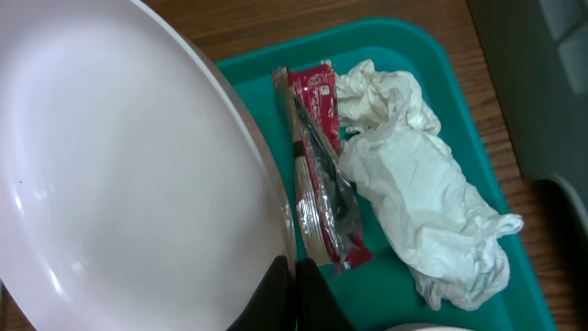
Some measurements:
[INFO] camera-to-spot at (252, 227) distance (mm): 107
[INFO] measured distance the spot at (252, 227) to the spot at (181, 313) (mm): 61
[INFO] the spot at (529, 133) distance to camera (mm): 182
